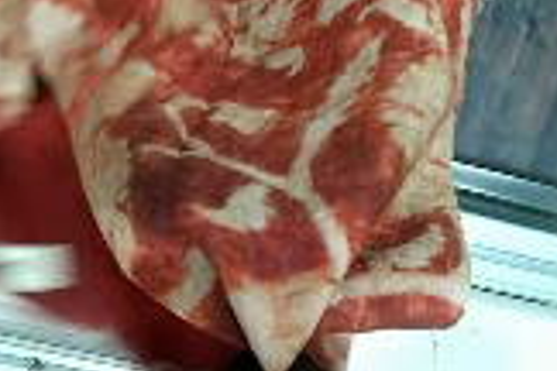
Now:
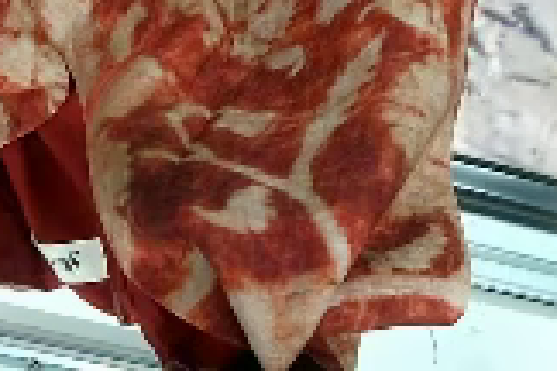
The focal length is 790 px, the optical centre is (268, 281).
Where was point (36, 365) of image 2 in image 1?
[38, 365]
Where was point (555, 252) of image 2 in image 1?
[551, 252]
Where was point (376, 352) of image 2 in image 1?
[375, 351]
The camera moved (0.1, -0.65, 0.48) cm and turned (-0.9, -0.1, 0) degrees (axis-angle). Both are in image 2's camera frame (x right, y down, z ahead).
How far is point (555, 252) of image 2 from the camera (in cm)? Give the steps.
Match in image 1: (551, 252)
Lens distortion: small
With the camera's turn undone = (551, 252) rotated by (0.9, 0.1, 0) degrees = (553, 240)
Disparity in y = 240 - 252 = -12 px
Pixels from centre = 240 - 281 = -41 px
Depth = (focal length * move down - pixels from centre * move ahead) / disparity = (790 * (-0.65) - (-41) * 0.48) / (-12) = (-513.5 - (-19.68)) / (-12) = -493.82 / (-12) = 41.2 cm
